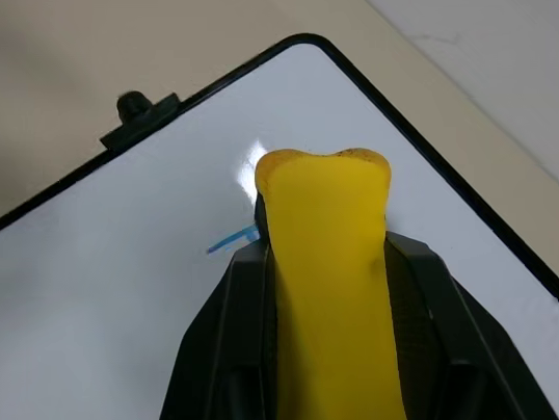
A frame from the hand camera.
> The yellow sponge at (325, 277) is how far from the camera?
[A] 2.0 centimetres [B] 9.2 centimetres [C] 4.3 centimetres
B
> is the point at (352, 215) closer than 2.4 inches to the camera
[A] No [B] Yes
A
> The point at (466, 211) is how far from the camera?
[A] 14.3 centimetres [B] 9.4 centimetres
A
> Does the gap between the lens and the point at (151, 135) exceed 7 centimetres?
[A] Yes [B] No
A
